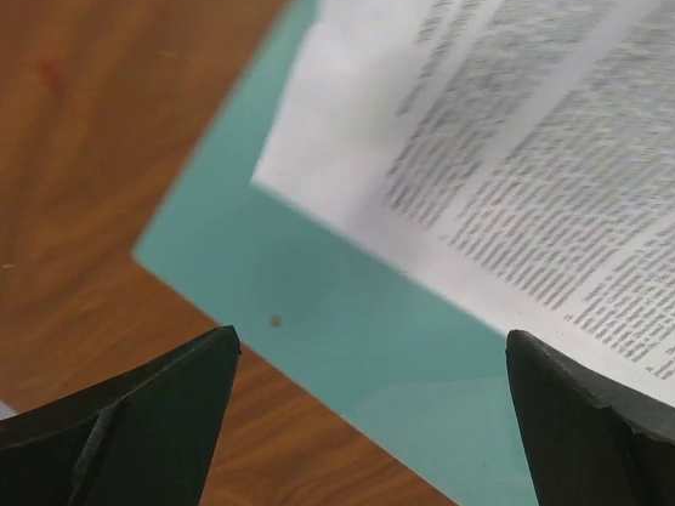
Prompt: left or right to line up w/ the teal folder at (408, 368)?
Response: right

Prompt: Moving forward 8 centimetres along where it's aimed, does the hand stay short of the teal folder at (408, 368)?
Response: no

